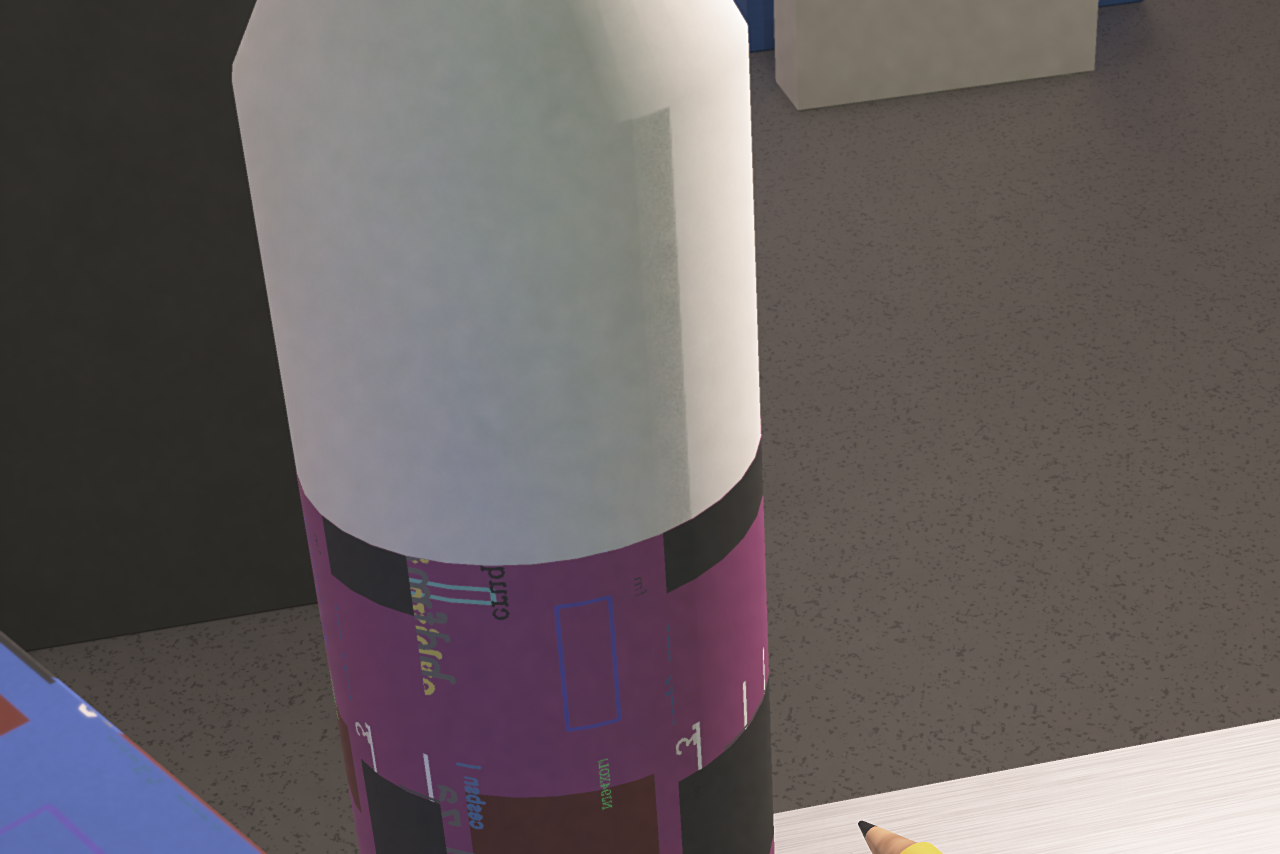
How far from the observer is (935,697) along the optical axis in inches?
62.55

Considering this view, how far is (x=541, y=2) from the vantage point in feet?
1.038

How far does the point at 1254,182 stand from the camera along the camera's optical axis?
236.0 centimetres

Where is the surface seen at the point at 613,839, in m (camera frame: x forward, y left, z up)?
(0.389, 0.005, -0.077)

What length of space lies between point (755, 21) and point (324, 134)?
2.521 metres

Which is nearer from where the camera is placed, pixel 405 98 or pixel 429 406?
pixel 405 98

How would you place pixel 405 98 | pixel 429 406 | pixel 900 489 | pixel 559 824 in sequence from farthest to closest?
pixel 900 489 > pixel 559 824 > pixel 429 406 > pixel 405 98

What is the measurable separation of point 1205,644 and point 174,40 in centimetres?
90.8

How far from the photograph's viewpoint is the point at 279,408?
164.3 cm

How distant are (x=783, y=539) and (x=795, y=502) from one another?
6.0 centimetres

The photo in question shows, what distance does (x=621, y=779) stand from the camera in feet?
1.255

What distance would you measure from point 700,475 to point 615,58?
0.079m

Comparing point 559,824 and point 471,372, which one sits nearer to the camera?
point 471,372

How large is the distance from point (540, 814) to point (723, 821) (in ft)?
0.134

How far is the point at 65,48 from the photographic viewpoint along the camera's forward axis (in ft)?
4.816

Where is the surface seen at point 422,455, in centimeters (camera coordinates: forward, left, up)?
(34.7, 3.6, -0.5)

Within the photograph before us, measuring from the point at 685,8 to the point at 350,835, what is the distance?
4.046ft

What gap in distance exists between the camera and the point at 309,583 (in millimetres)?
1728

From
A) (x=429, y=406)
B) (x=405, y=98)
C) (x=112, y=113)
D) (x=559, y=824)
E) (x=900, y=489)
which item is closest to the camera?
(x=405, y=98)

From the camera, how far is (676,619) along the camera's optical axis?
0.372 m

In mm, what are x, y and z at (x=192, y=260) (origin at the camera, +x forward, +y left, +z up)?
(1566, 338, 126)

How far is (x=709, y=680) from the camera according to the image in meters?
0.385
